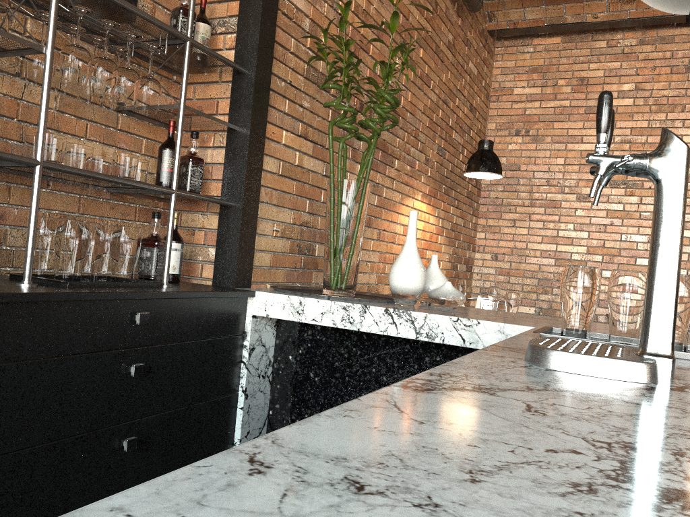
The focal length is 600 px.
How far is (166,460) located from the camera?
83.9 inches

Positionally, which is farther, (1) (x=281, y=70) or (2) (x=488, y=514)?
(1) (x=281, y=70)

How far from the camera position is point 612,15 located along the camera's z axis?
5440 mm

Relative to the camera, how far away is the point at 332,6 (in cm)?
311

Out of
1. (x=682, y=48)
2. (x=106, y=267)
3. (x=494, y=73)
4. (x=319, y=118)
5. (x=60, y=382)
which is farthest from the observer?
(x=494, y=73)

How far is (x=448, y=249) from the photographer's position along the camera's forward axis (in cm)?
538

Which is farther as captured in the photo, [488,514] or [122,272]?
[122,272]

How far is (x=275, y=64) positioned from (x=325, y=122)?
0.53 metres

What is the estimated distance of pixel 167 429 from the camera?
6.96 ft

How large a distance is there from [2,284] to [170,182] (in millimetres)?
829

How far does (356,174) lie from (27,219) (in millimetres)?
1896

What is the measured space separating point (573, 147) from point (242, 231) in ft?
14.5

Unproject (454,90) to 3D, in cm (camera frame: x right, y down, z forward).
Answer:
(94, -145, 514)

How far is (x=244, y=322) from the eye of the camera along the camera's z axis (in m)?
2.49

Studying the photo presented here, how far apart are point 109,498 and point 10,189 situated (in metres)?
1.98

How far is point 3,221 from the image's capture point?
2.02 m

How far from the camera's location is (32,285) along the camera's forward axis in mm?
1708

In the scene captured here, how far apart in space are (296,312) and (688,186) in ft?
15.2

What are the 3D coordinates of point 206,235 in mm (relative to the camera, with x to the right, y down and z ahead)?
(-612, -100, 2639)

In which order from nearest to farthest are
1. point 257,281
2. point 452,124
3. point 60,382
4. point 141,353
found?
point 60,382, point 141,353, point 257,281, point 452,124

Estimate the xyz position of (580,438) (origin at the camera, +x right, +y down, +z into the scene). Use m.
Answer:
(0.24, 0.19, 0.62)

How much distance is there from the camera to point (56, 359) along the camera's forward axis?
1.68 m

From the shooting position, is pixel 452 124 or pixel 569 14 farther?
pixel 569 14
